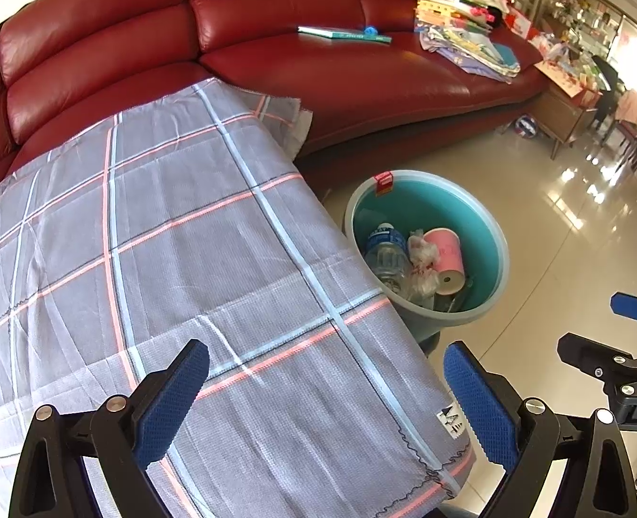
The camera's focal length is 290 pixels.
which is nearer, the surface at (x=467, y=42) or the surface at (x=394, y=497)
The surface at (x=394, y=497)
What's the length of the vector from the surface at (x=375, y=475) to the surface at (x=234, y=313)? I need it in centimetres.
Approximately 16.2 centimetres
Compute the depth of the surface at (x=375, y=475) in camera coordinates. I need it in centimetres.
Approximately 16.0 centimetres
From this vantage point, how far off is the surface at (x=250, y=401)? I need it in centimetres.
Approximately 18.6 centimetres
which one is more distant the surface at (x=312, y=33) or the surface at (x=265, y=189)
The surface at (x=312, y=33)
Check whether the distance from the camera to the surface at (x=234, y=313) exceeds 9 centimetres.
Yes
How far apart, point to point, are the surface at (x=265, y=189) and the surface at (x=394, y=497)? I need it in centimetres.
Approximately 29.7 centimetres
